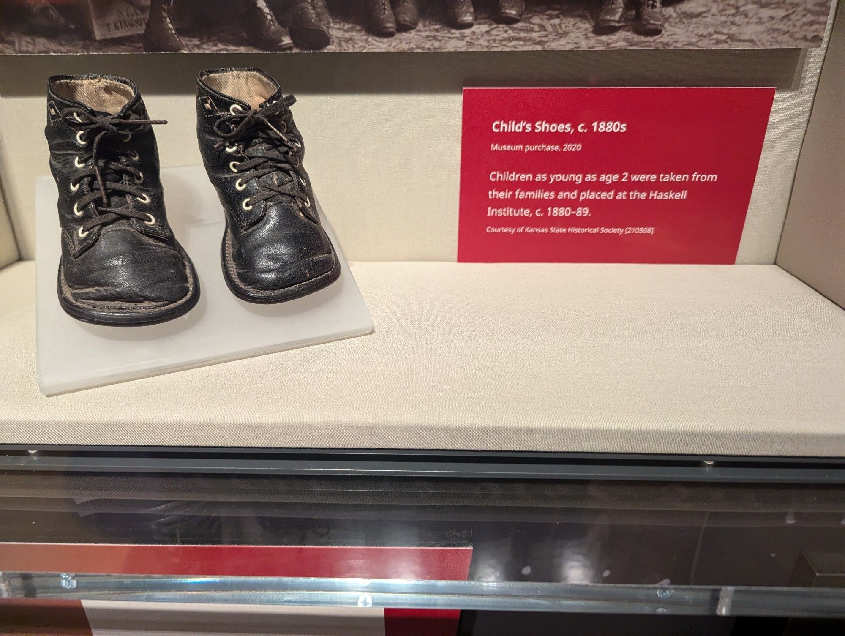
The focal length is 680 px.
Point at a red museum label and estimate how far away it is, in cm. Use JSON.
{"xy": [607, 172], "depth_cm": 39.7}
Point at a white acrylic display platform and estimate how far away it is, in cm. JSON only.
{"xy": [190, 331], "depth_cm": 31.4}
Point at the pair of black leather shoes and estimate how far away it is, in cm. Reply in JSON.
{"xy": [133, 206], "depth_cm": 32.2}
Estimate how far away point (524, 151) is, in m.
0.391
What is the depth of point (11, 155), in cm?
40.1
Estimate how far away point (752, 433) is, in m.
0.273
